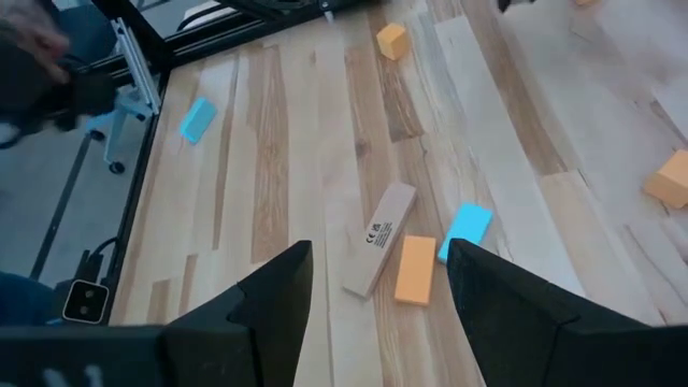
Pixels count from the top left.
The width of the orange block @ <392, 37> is 4.0 centimeters.
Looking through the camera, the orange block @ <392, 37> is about 45.6 centimeters away.
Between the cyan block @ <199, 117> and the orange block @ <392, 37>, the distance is 30.0 centimeters.
